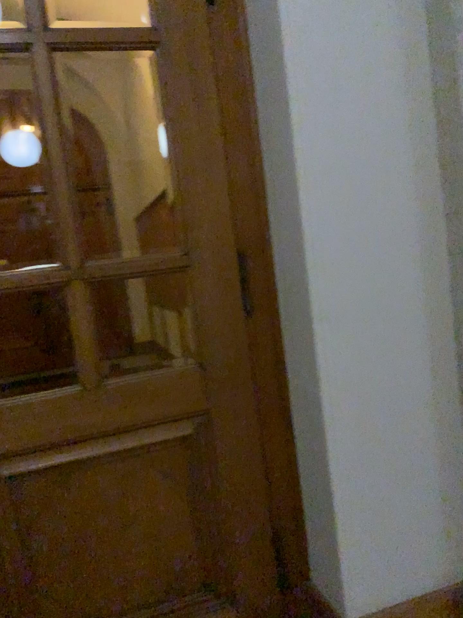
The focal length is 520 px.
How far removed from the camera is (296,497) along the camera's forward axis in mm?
1786

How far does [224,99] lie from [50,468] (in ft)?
4.27

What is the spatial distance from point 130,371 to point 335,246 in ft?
2.47

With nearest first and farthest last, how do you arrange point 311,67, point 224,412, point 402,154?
1. point 311,67
2. point 402,154
3. point 224,412

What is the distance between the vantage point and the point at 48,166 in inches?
60.7

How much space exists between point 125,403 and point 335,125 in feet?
3.52

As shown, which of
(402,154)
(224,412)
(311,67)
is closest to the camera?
(311,67)

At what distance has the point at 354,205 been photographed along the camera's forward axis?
1585 millimetres

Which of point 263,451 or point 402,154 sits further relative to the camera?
point 263,451

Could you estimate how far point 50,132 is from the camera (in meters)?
1.54

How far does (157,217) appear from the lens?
166 centimetres

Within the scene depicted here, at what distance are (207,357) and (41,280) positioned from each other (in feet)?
1.89

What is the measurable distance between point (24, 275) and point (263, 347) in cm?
80

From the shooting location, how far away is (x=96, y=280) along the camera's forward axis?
1.61 metres

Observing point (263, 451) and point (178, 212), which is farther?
point (263, 451)

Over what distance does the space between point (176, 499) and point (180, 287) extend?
70cm

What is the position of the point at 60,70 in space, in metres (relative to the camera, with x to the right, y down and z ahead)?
(-0.51, -0.70, 1.56)

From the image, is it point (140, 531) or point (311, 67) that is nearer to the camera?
point (311, 67)

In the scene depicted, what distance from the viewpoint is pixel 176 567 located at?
5.65 feet

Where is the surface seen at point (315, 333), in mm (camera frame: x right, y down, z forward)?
(258, 93, 1561)

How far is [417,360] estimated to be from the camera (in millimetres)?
1689

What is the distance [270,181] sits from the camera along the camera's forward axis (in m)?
1.63

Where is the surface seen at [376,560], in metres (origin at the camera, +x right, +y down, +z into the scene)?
(0.47, 0.83, 1.67)
